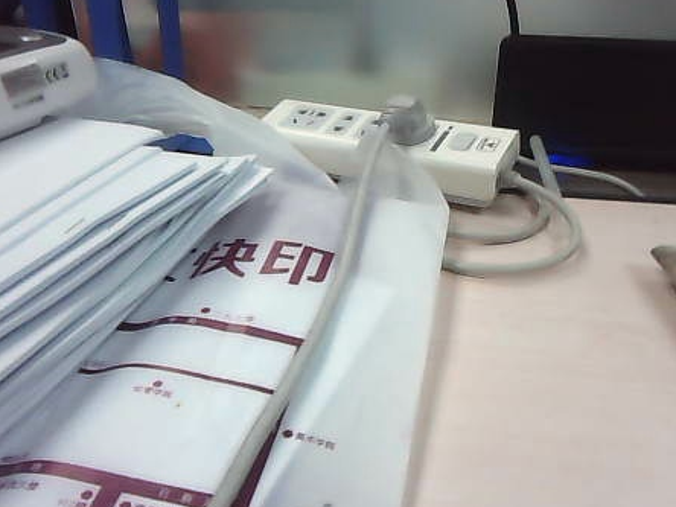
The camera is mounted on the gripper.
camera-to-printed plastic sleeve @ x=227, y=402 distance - 27.7 centimetres.
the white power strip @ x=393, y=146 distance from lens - 46.4 centimetres.
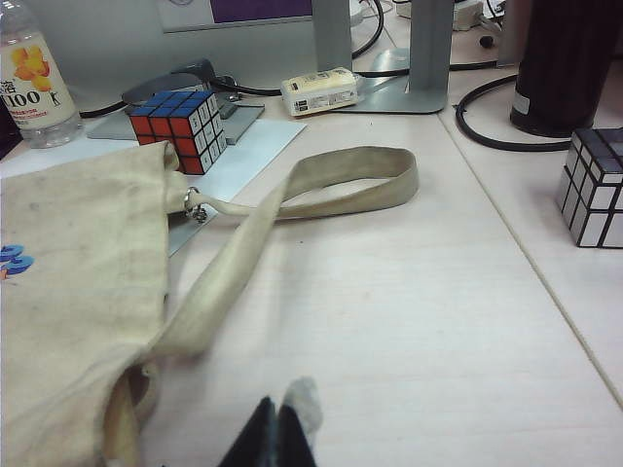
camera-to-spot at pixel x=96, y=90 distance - 55.8 centimetres.
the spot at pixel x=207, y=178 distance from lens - 40.4 centimetres.
